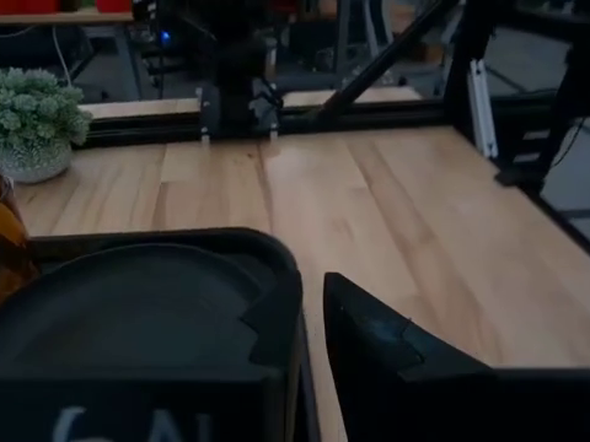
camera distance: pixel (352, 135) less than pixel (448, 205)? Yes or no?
No
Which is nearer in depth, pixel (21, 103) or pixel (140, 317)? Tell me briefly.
In the depth comparison of pixel (21, 103) and pixel (140, 317), the closer one is pixel (140, 317).
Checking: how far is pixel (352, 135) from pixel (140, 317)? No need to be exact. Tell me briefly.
The distance from pixel (352, 135) to pixel (140, 317) is 0.44m.
